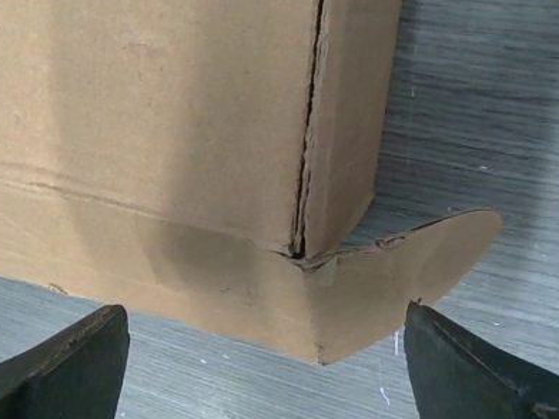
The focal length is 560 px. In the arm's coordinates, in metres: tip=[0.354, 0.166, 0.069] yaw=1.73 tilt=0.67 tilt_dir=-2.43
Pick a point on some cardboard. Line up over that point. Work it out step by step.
Cardboard: at (97, 97)
Going straight down, the gripper lands at: (261, 312)
Offset right in the picture ≈ -0.038 m
Offset up in the picture ≈ 0.055 m
Picture right, in the arm's axes = (cos(yaw), sin(yaw)) = (cos(1.73), sin(1.73)) = (-0.159, 0.987)
Picture up, in the arm's axes = (-sin(yaw), cos(yaw)) = (-0.987, -0.159)
Move = offset right × picture right + offset up × picture up = -0.038 × (-0.159, 0.987) + 0.055 × (-0.987, -0.159) = (-0.048, -0.046) m
New position = tip + move = (0.354, 0.166) + (-0.048, -0.046) = (0.306, 0.120) m
Distance to move = √((-0.048)² + (-0.046)²) = 0.066 m
Already lined up (within 0.02 m)? 0.066 ≥ 0.02, so no
